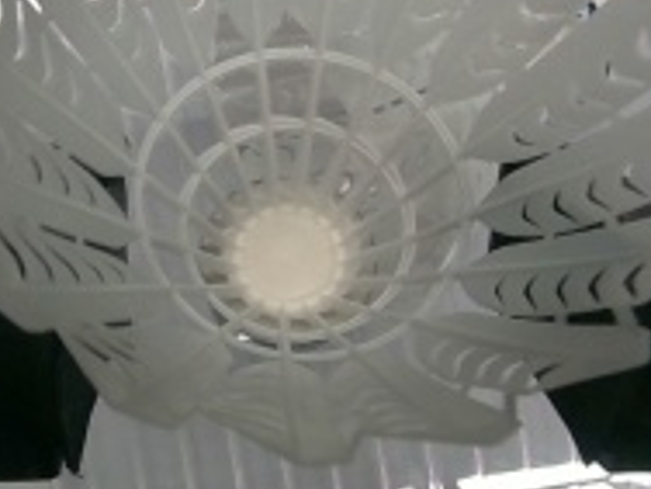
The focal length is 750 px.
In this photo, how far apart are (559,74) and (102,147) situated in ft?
0.182

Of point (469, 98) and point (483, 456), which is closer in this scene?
point (469, 98)

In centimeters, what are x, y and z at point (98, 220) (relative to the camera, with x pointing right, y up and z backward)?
(-2.7, 0.3, -8.9)

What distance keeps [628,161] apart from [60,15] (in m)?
0.068

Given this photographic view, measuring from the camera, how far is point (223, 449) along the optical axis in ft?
0.534

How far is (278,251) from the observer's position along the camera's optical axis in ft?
0.357

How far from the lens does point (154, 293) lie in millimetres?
92

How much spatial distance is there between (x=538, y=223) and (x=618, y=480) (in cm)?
10.2

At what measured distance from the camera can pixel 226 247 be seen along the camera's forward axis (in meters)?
0.105

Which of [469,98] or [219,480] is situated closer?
[469,98]

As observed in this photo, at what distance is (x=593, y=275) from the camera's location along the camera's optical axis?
0.294 feet

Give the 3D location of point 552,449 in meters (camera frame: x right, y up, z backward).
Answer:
(0.050, -0.045, -0.169)

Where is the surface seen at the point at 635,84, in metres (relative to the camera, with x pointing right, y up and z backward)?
(0.035, 0.018, -0.087)

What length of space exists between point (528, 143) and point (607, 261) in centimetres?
1.7

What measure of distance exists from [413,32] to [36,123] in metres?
0.047

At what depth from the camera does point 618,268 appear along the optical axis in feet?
0.290

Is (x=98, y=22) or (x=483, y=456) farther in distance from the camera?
(x=483, y=456)

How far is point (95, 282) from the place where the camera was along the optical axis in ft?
0.290

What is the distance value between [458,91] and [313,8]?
0.021 meters

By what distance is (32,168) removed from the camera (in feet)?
0.286

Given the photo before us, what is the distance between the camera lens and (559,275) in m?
0.091
